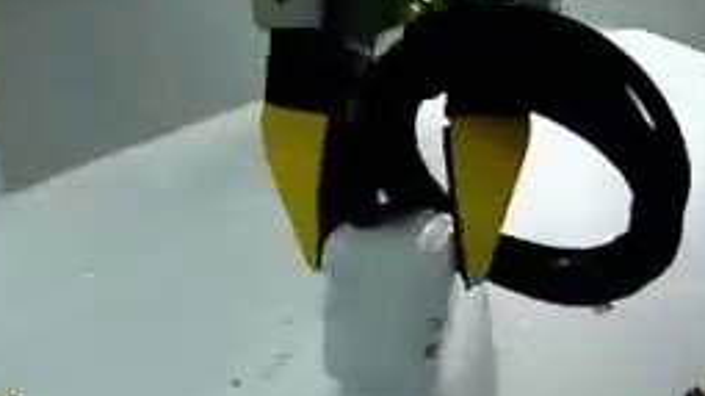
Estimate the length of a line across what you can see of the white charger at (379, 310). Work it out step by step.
True size ≈ 3.6 cm
Opposite edges: (326, 312), (450, 309)
Size in the image = √((450 - 326)² + (312 - 309)²) = 124 px
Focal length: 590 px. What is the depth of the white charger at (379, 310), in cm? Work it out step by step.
Distance from the camera = focal length · true size / size in the image = 590 · 3.6 / 124 = 17.1 cm
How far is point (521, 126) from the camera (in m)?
0.149
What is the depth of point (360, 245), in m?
0.163
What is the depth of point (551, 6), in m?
0.146
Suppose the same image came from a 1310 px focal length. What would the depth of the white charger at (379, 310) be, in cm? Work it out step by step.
Distance from the camera = focal length · true size / size in the image = 1310 · 3.6 / 124 = 38.0 cm
